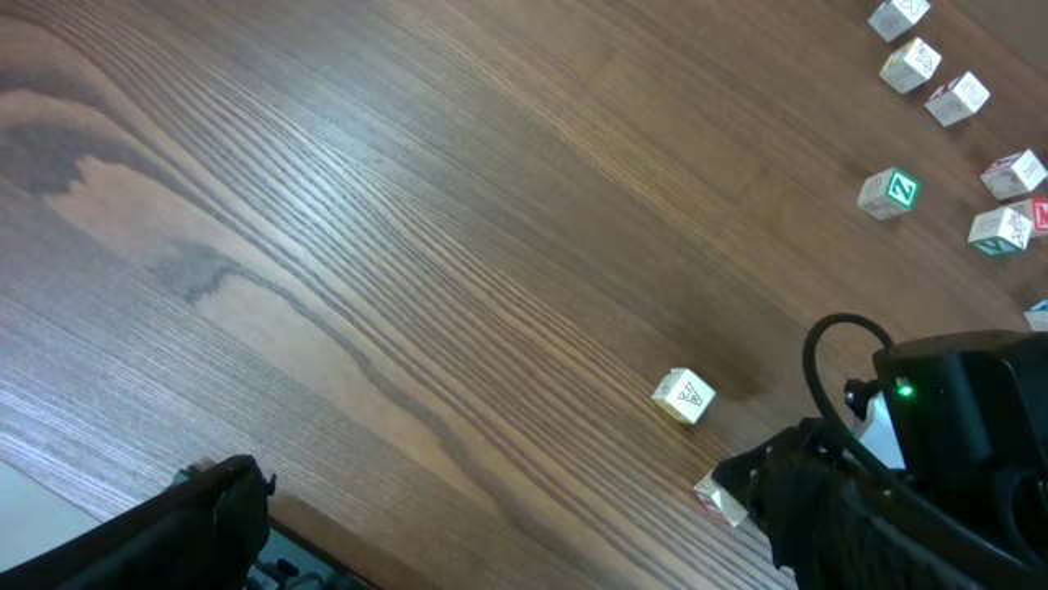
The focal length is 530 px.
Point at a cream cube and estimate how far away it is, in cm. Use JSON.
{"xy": [682, 395], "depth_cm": 39.2}
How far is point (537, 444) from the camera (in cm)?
39.8
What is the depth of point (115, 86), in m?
0.379
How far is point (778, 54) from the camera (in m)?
0.489
